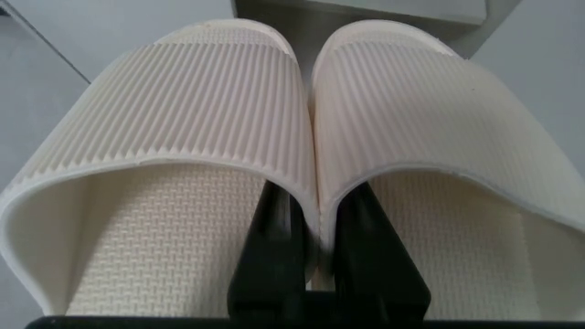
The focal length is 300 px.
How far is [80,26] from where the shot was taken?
221mm

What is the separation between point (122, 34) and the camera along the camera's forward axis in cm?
22.7

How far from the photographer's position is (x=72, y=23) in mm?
219

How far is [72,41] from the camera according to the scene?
234 mm

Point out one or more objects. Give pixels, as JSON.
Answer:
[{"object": "cream slippers", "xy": [210, 119]}]

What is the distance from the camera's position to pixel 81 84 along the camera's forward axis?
0.280m
